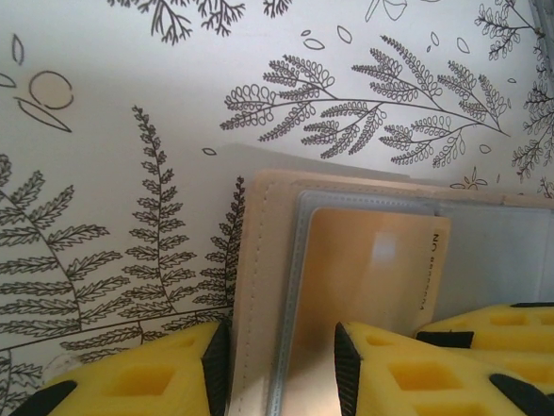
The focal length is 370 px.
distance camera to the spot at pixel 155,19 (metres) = 0.077
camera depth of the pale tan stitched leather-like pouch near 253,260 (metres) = 0.090
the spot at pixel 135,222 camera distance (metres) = 0.081
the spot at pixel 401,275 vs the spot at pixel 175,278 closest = spot at pixel 175,278
